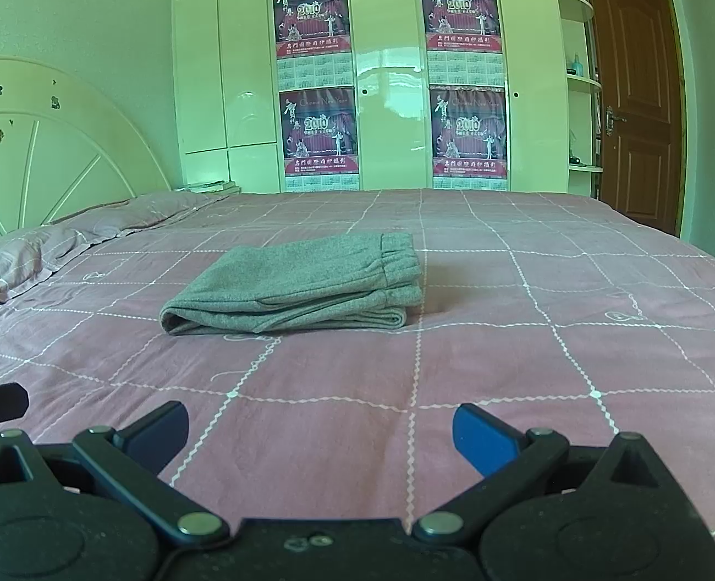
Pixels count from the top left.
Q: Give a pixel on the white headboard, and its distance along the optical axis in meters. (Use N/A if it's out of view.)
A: (3,151), 0.9 m
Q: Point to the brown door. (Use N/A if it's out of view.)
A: (635,101)
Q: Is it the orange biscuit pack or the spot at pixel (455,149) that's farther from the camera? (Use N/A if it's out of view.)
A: N/A
